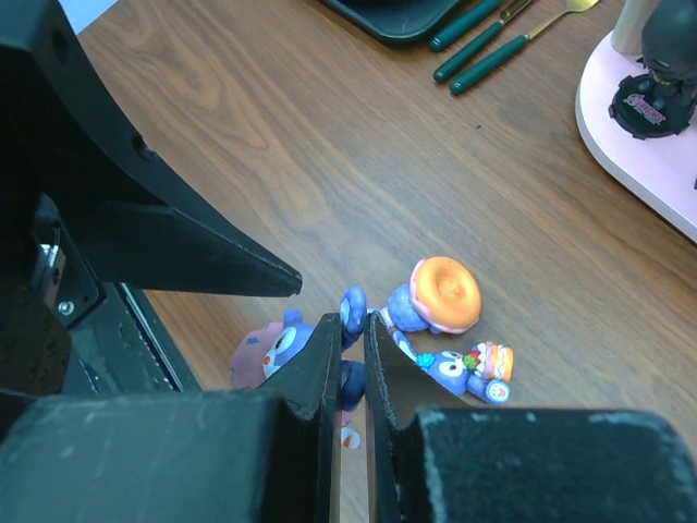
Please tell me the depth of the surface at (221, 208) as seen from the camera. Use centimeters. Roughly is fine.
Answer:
42
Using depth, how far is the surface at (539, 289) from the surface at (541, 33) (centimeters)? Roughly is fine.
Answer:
25
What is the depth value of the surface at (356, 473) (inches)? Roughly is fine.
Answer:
13
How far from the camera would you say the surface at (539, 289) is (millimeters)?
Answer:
331
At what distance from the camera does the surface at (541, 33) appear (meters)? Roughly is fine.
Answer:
0.40
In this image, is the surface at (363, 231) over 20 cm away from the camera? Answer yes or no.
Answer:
yes
